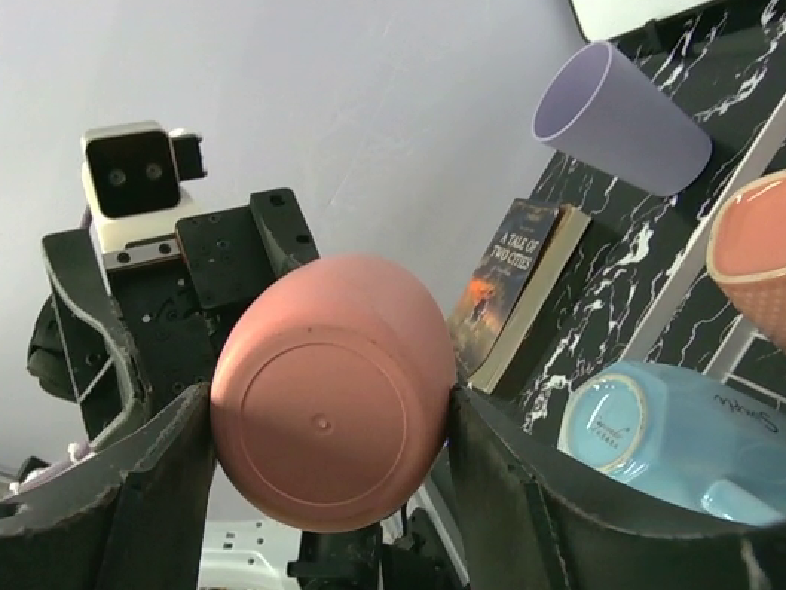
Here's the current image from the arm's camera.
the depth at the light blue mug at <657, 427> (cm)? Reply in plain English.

Seen from the camera, the light blue mug at <657, 427> lies at a depth of 22.8 centimetres.

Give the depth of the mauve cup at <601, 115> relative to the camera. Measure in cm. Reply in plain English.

In this image, the depth of the mauve cup at <601, 115> is roughly 43.7 centimetres.

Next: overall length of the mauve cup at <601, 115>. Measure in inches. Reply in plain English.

A ruler laid along the mauve cup at <601, 115> would read about 5.6 inches.

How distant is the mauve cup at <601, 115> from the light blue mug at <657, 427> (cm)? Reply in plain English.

The mauve cup at <601, 115> lies at a distance from the light blue mug at <657, 427> of about 29.7 centimetres.

